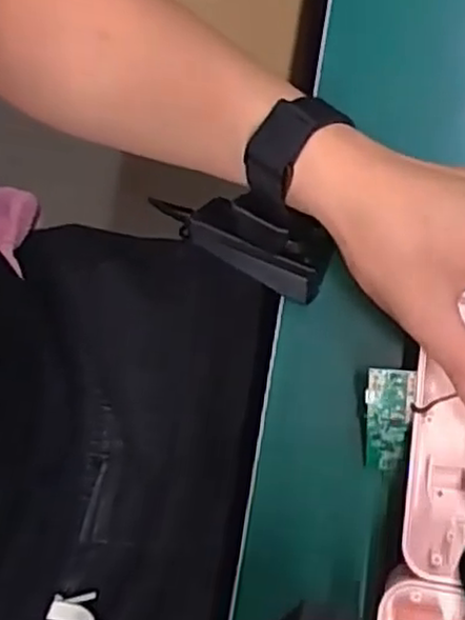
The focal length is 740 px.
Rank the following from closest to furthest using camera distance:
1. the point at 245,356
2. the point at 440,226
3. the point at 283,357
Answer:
the point at 440,226 < the point at 283,357 < the point at 245,356

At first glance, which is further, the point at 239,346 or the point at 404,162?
the point at 239,346

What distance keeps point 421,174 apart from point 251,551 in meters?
0.21

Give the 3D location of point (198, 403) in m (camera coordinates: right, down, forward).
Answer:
(-0.018, 0.056, 0.478)

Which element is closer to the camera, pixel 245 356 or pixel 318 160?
pixel 318 160

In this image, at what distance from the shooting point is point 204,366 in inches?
18.56

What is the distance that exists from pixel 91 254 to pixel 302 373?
204mm

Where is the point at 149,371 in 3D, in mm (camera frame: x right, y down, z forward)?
(-48, 35, 481)

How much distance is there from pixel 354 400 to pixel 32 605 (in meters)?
0.24

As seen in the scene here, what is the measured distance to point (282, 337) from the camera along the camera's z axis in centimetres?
39.6

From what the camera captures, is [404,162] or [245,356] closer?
[404,162]

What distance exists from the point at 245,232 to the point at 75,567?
0.25m

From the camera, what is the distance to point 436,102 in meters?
0.39

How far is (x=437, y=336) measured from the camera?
0.32m

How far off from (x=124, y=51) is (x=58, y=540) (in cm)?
29.2

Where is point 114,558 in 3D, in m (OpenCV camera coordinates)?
(-0.068, 0.149, 0.496)

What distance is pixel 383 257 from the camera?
1.056 feet

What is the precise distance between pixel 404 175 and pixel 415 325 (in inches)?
2.67

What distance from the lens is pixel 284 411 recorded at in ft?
1.31

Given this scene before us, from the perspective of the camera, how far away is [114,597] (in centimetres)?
49.4

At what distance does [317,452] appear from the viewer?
39.2cm

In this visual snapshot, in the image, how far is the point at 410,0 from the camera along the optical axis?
0.41 m

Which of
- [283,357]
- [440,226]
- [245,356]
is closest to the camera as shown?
[440,226]
